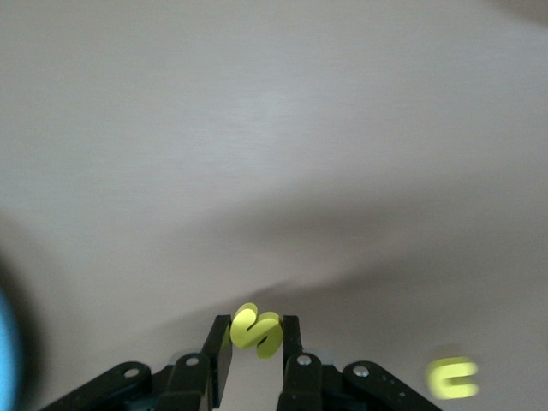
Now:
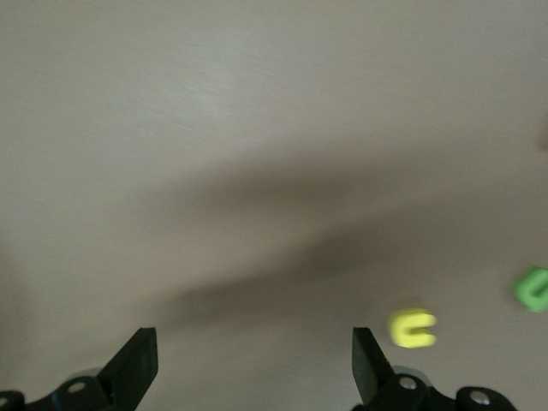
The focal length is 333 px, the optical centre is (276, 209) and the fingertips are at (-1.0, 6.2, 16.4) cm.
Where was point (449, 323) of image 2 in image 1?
[492, 372]
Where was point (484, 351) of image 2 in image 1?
[534, 407]
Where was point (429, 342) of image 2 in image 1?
[470, 392]
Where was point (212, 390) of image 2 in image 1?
out of view
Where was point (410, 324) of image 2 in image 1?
[450, 374]
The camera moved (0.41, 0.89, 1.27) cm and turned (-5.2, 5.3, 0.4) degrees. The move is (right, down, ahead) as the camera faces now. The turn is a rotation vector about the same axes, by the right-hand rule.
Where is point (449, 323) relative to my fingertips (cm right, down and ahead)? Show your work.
Match in image 1: (492, 372)
Lens distortion: small
With the camera's turn undone = (492, 372) rotated by (5.2, -5.3, -0.4) degrees = (445, 328)
Parallax in y = 328 - 323 = 5 px, too small to triangulate
Depth by eye ≈ 22.0 cm
Right of the camera ≈ 11.6 cm
Down from the camera ≈ 7.6 cm
From the fingertips = (right, down, depth) - fingertips = (11.6, 7.6, 22.0) - (-1.0, 6.2, 16.4) = (12.6, 1.4, 5.6) cm
If I closed now, would that point be between the fingertips? no
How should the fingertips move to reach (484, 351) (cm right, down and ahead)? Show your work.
Match in image 1: (534, 407)
Lens distortion: small
With the camera's turn undone = (534, 407) rotated by (5.2, -5.3, -0.4) degrees = (479, 356)
Parallax in x = 479 - 484 = -5 px, too small to triangulate
Depth by eye ≈ 22.6 cm
Right of the camera ≈ 14.3 cm
Down from the camera ≈ 9.8 cm
From the fingertips = (right, down, depth) - fingertips = (14.3, 9.8, 22.6) - (-1.0, 6.2, 16.4) = (15.3, 3.6, 6.2) cm
If I closed now, would that point be between the fingertips? no
